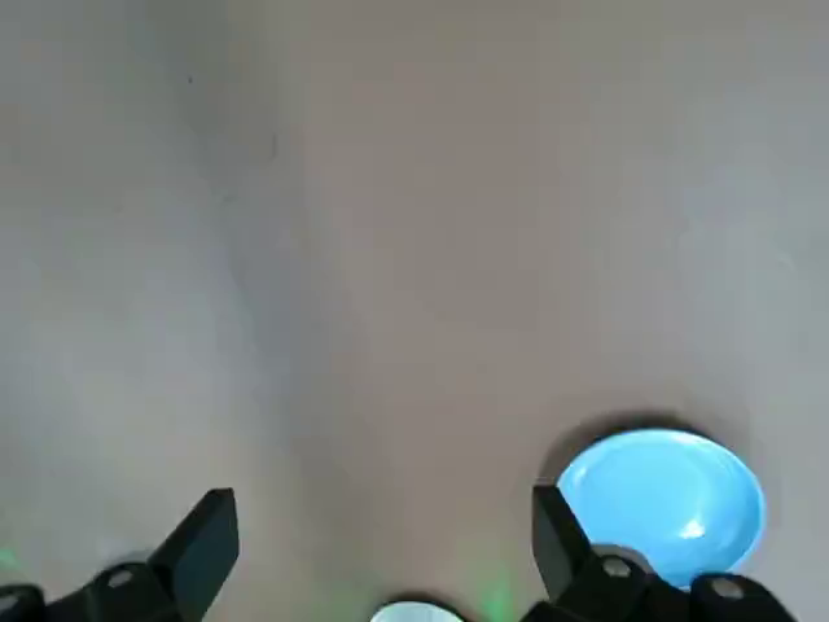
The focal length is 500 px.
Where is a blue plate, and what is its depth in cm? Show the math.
Location: (669, 495)
Endpoints: (580, 454), (755, 545)
Size in pixels = sqrt((755 - 580)^2 + (545 - 454)^2) = 197 px
Real size ≈ 18.8 cm
Distance from the camera = focal length * real size / size in pixels = 500 * 18.8 / 197 = 47.7 cm
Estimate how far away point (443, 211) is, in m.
0.46
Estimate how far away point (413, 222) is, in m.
0.47
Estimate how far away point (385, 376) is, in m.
0.53
